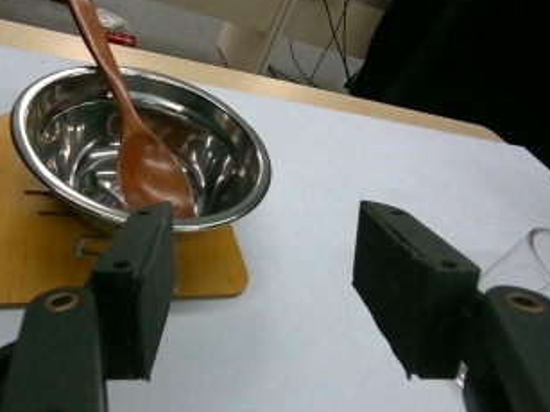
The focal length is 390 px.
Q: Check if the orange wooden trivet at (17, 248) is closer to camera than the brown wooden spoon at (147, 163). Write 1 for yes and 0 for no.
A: 1
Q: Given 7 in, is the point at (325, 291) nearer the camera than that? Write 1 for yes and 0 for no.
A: 0
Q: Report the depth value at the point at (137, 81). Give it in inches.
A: 9.5
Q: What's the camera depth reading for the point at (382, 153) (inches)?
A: 16.7
